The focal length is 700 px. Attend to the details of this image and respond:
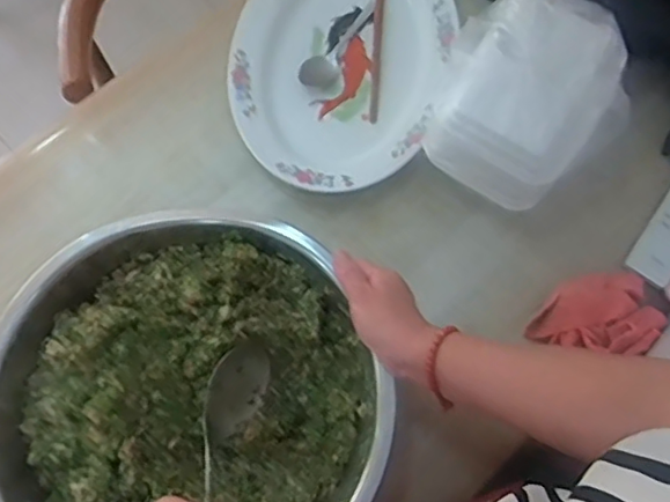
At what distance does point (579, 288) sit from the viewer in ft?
2.293

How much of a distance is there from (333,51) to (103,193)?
0.312 m

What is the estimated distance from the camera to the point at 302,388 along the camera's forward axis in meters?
0.684

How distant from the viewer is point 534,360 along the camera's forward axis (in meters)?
0.491

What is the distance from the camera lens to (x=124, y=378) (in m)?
0.626

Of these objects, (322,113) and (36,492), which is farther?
(322,113)

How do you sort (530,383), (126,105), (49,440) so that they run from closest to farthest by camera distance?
1. (530,383)
2. (49,440)
3. (126,105)

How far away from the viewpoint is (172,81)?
80.5cm

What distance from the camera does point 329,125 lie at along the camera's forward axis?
0.819m

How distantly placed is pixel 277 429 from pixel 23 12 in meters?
1.960

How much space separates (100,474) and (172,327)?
138 millimetres

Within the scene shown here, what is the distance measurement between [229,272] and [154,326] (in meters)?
0.084

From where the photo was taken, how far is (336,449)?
25.14 inches

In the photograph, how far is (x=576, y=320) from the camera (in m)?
0.700

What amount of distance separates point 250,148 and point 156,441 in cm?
34.3

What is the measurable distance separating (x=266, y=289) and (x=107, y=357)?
0.154 meters

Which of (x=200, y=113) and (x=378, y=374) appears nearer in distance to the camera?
(x=378, y=374)

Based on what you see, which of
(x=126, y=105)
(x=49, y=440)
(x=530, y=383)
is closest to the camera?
(x=530, y=383)

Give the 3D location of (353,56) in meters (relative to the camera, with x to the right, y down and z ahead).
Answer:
(0.022, -0.233, 0.832)

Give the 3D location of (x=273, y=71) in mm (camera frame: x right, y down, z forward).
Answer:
(-72, -211, 818)

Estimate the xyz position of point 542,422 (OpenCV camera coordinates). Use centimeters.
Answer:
(14.8, 12.3, 49.2)

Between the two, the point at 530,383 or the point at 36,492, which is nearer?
the point at 530,383

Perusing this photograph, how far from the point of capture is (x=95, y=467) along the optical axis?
600 millimetres
